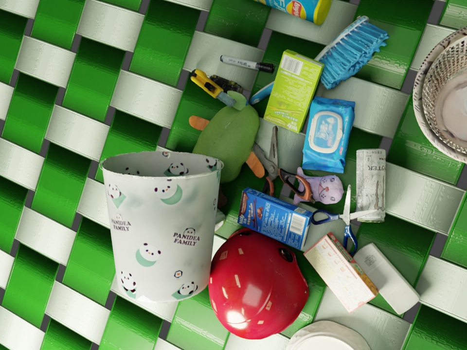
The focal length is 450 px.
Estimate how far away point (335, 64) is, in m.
0.92
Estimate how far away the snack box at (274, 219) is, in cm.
94.9
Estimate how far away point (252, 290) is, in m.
0.87
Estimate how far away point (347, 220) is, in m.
0.90
